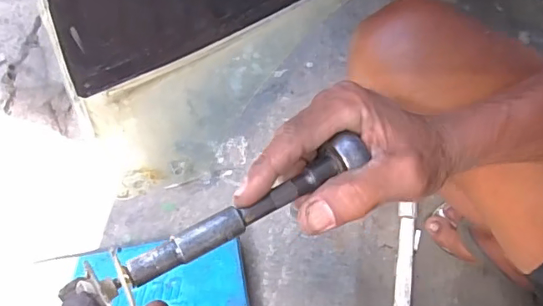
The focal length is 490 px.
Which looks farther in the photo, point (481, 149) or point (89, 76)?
point (89, 76)

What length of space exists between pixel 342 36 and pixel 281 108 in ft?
0.566

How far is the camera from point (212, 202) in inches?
27.87

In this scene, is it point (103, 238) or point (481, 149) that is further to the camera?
point (103, 238)

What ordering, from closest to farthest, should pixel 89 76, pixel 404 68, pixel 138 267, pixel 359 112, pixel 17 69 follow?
pixel 138 267, pixel 359 112, pixel 404 68, pixel 89 76, pixel 17 69

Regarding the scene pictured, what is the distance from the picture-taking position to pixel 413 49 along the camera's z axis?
382 mm

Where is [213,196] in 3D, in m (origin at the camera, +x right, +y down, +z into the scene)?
(-0.084, 0.064, 0.710)

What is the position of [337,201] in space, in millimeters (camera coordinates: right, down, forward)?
(35, 26, 261)

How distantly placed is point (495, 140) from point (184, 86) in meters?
0.320

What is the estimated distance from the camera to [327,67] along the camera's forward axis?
0.815 m

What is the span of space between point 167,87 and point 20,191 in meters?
0.365

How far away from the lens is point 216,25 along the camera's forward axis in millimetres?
496

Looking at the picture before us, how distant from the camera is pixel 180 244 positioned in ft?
0.829

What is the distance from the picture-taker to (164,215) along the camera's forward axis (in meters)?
0.700

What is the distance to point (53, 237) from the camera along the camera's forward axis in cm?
69.0

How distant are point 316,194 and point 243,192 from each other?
0.040 meters

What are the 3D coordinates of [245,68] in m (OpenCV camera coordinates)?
(-0.043, -0.138, 0.803)

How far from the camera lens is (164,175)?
58.8 cm

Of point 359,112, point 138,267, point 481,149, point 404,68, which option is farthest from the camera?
point 404,68

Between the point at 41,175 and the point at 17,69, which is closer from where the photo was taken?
the point at 41,175

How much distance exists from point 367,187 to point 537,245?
0.847ft

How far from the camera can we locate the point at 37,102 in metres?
0.792

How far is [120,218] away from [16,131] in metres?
0.234
